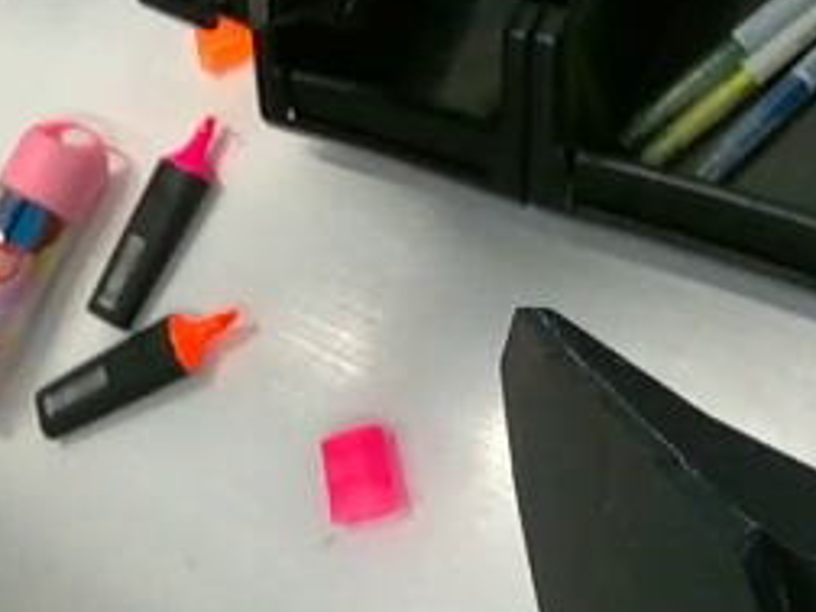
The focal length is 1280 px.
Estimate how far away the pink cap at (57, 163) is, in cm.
56.7
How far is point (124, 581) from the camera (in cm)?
49.8
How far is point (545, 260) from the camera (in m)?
0.462
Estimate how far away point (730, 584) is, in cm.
7.9
